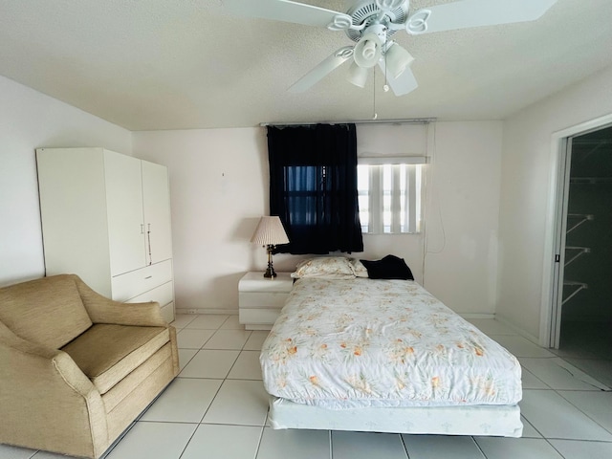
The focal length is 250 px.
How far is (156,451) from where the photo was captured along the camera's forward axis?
1.46 metres

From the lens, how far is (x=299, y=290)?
2.42 metres

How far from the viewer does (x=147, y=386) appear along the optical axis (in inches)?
68.7

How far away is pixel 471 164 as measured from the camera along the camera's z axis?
3.11 m

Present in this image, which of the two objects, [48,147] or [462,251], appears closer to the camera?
[48,147]

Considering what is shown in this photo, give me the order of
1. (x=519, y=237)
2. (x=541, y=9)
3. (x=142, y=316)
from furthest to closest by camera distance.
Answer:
(x=519, y=237) → (x=142, y=316) → (x=541, y=9)

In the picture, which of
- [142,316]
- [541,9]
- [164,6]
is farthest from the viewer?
[142,316]

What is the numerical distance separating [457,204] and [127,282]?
3.75 m

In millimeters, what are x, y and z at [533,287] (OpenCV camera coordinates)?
(2338, 595, 2617)

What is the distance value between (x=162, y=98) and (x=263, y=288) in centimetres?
215

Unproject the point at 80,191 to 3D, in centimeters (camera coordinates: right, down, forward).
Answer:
(-196, -33, 221)

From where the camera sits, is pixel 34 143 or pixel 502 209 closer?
pixel 34 143

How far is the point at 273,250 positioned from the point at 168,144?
6.39 ft

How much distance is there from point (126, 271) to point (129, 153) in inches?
68.3

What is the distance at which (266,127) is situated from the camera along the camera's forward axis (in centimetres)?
316

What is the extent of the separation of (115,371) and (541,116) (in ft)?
13.5

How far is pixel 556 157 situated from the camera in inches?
93.0

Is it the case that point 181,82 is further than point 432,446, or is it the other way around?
point 181,82

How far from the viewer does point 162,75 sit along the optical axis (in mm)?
1987

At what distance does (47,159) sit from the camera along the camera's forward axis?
220 centimetres

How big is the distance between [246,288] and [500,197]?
323 centimetres

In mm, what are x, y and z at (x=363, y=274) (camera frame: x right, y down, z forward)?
(624, 490, 2744)

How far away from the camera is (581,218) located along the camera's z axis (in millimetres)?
2818
